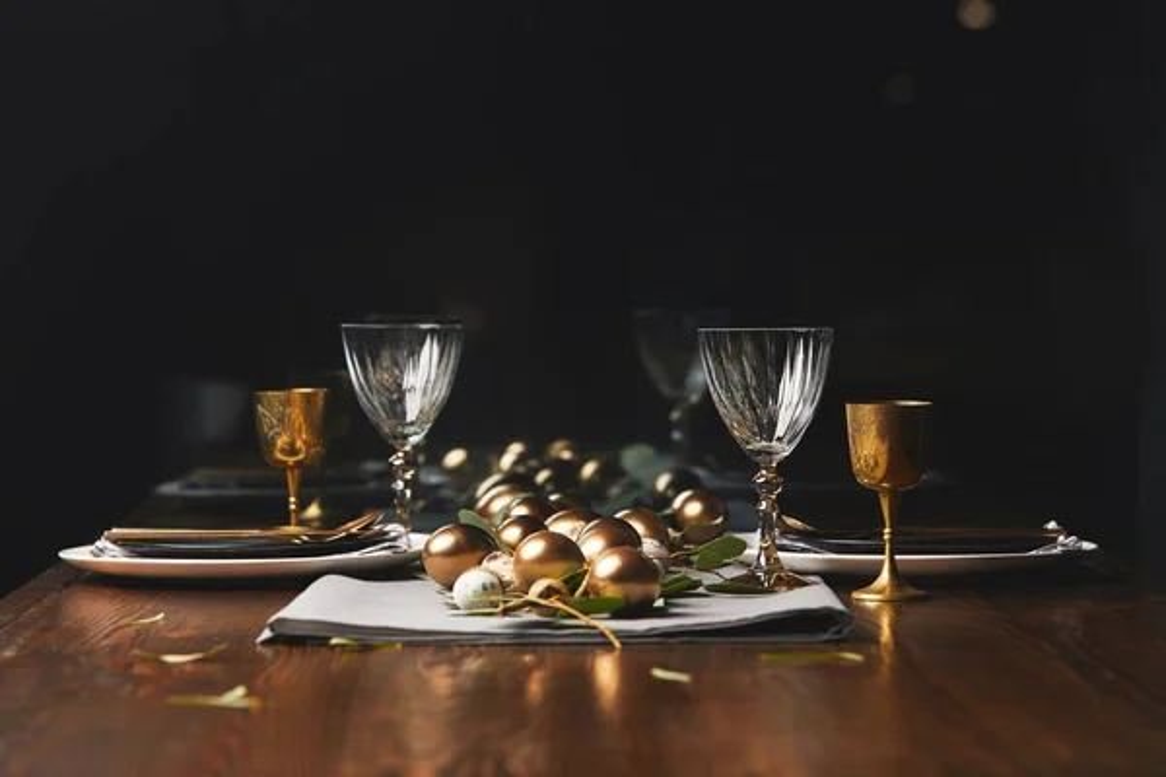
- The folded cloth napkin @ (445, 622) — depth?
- It's 5.1 feet away.
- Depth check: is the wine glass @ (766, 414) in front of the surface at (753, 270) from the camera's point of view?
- Yes
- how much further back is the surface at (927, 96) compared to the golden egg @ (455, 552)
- My estimate is 1.4 feet.
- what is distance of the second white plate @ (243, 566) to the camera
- The camera is 5.8 feet from the second white plate @ (243, 566).
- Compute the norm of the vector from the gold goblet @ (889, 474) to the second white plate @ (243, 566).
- ~1.5 feet
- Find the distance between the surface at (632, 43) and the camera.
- 7.0 feet from the camera.
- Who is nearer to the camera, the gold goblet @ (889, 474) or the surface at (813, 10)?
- The gold goblet @ (889, 474) is closest.
